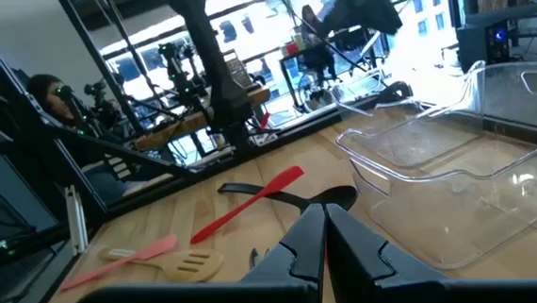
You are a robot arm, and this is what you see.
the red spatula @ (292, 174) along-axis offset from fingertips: 35.5 cm
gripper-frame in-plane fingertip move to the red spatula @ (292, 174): left 2.4 cm and down 12.4 cm
